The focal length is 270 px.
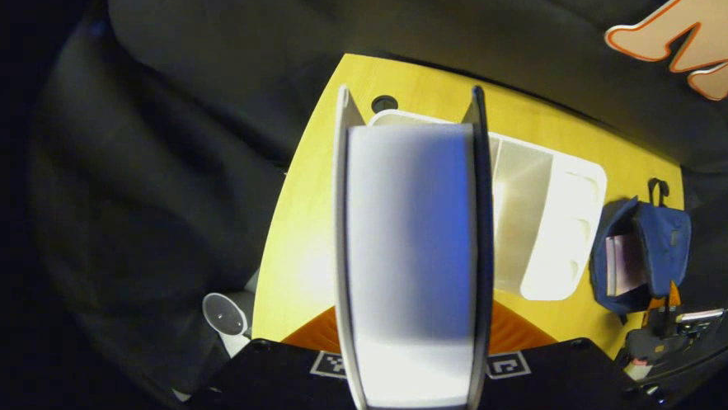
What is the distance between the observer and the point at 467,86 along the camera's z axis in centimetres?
48.5

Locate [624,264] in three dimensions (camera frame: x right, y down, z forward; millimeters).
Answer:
(585, 185, 374)

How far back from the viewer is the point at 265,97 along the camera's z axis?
551 millimetres

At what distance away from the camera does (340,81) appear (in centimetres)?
52.2

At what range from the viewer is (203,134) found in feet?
1.785

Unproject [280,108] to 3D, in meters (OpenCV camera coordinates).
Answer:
(-0.223, -0.267, 0.609)

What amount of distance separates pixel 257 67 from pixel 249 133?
248 mm

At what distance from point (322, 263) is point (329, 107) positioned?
36.1cm

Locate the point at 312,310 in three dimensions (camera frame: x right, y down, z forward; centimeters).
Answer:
(-11.4, 24.1, 49.3)

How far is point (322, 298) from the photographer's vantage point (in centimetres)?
49.3

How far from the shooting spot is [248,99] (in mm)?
532

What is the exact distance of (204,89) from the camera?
43.4cm

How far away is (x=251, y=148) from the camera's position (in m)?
0.718

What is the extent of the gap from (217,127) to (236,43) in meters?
0.274

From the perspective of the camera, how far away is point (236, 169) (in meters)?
0.705
